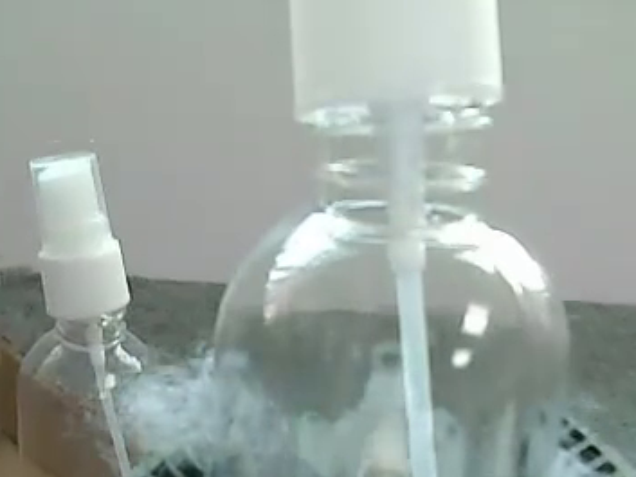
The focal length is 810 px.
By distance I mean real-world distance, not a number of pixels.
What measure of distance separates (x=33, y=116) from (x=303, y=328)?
0.377m

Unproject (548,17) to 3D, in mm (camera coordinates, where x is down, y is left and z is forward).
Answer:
(-120, -125, 462)

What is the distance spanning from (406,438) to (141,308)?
0.373m

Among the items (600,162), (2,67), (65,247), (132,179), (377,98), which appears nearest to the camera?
(377,98)

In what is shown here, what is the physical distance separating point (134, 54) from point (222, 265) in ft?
0.425

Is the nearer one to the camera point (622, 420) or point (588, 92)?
point (622, 420)

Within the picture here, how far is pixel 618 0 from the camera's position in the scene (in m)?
0.466

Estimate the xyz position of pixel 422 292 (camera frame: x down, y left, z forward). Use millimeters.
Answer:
(6, -11, 89)

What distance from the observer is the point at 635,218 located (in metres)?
0.531

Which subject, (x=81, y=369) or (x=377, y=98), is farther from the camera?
(x=81, y=369)

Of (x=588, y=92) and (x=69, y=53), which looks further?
(x=588, y=92)

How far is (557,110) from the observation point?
488mm

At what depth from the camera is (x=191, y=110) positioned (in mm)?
441

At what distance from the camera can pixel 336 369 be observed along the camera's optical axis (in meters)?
0.085

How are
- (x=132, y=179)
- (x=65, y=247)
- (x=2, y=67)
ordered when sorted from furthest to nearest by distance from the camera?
(x=132, y=179) > (x=2, y=67) > (x=65, y=247)

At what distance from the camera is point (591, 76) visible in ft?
1.584

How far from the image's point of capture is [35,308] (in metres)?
0.425

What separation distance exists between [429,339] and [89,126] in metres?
0.376

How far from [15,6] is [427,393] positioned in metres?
0.376

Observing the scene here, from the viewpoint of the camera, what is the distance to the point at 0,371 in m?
0.317

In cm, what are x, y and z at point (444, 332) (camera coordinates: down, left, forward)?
(1.0, -1.4, 8.9)

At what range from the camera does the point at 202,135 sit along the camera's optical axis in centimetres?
44.9

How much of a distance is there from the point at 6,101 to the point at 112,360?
240 millimetres
